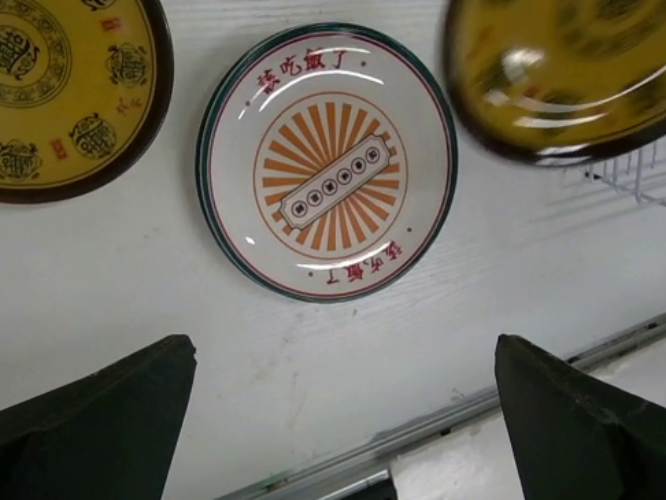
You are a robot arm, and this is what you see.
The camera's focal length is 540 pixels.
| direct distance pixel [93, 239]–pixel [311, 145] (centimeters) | 15 |
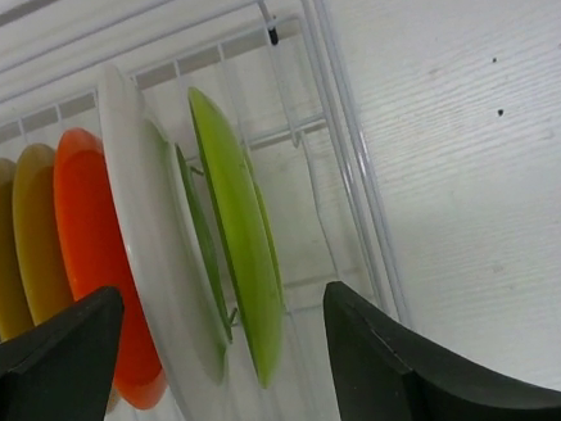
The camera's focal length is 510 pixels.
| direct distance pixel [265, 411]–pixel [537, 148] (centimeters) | 23 |
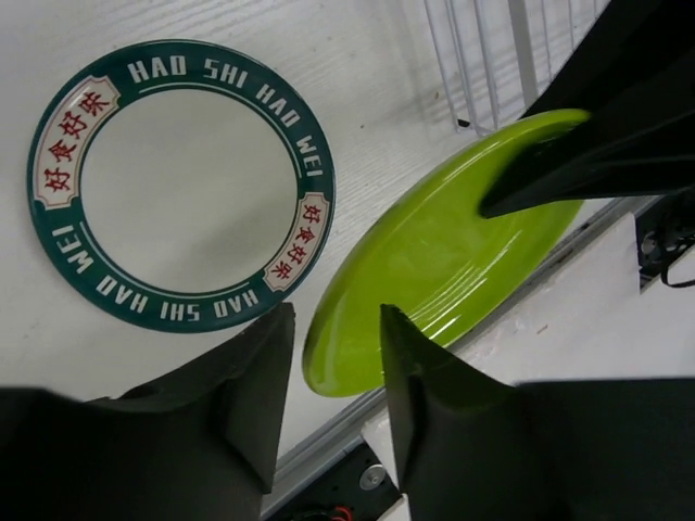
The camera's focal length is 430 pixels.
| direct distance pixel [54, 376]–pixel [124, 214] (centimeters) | 12 |
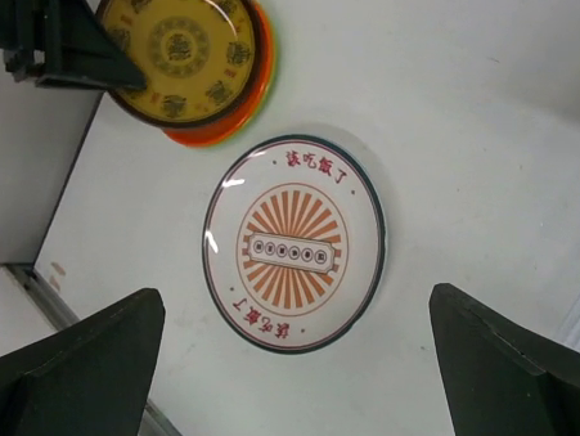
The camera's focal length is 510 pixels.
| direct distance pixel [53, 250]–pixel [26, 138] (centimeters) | 15 |
